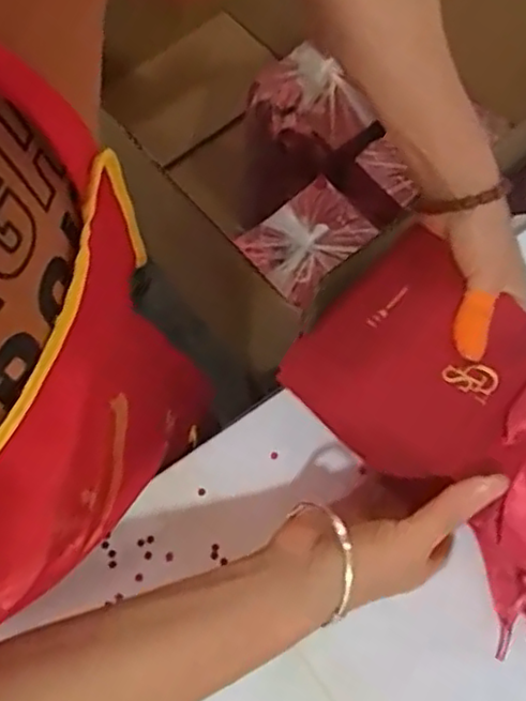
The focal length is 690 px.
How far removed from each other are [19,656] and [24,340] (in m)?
0.15

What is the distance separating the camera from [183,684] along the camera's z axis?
296mm

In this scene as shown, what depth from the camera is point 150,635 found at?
30.5cm

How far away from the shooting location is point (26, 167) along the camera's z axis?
8.01 inches

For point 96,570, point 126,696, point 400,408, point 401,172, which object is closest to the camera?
point 126,696

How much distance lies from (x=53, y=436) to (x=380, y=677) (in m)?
0.28

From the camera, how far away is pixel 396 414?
1.298ft

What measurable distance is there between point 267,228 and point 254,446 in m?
0.33

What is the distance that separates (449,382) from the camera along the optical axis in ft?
1.33

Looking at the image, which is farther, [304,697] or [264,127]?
[264,127]

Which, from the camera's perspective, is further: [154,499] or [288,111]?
[288,111]

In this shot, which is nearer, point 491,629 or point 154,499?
point 491,629

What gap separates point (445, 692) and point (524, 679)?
4.8 centimetres

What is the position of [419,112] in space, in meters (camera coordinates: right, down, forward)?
(0.088, -0.134, 0.382)

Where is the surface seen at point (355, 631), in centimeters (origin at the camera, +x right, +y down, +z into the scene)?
(5.7, 17.3, 42.8)

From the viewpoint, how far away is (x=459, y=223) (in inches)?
16.80

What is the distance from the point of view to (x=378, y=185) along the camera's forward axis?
0.77 meters

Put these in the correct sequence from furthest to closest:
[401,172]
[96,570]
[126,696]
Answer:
[401,172], [96,570], [126,696]

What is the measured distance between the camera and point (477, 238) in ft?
1.40

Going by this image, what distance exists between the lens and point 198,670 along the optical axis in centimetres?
30.0

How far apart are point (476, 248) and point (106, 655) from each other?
30.6 cm

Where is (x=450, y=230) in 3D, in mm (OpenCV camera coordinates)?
(119, -76, 430)

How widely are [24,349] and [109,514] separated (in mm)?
240
